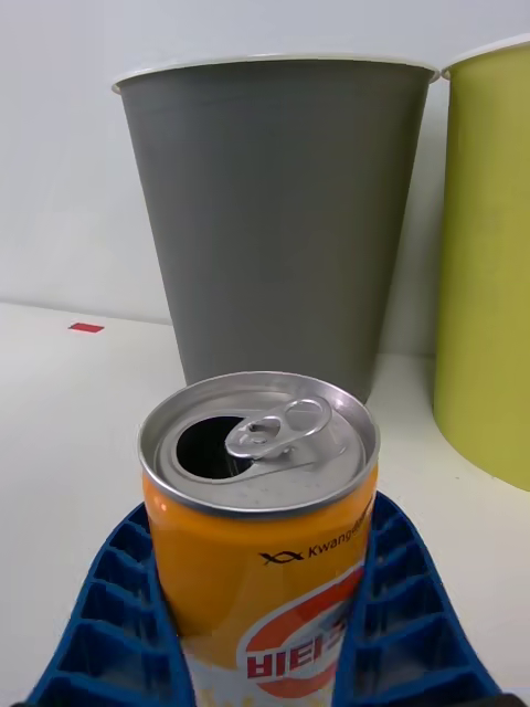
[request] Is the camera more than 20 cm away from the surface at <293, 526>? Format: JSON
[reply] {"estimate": false}
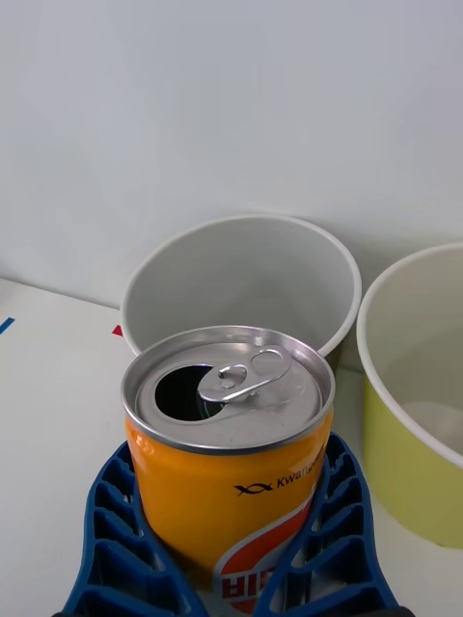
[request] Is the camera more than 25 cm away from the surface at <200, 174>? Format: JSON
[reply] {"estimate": true}
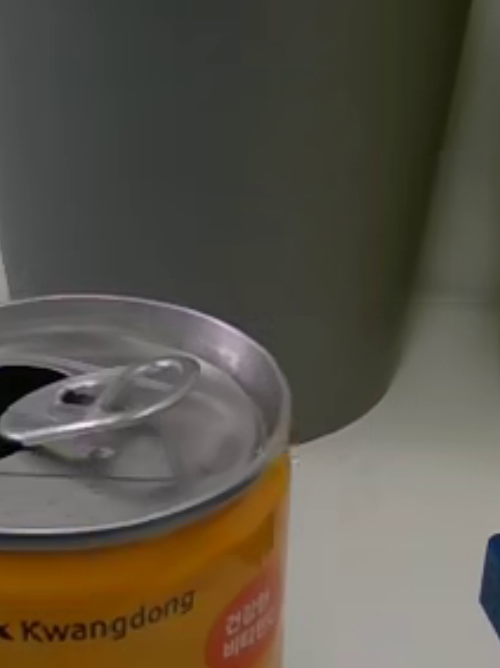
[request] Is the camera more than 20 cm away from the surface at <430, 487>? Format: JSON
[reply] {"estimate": true}
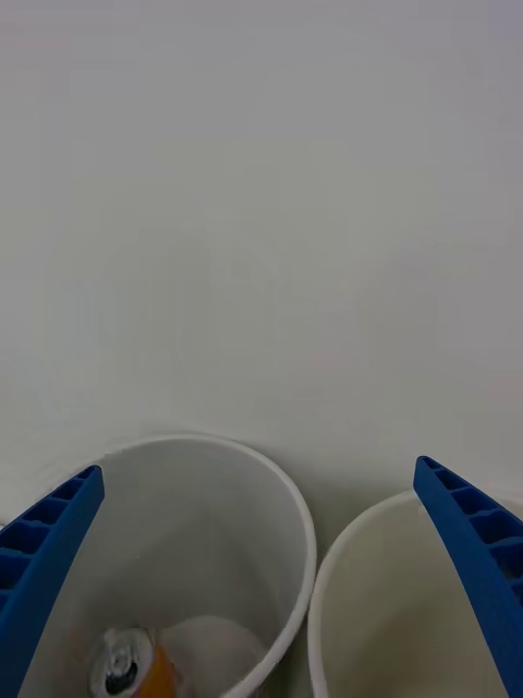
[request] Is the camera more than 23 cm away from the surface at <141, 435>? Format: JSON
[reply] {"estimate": true}
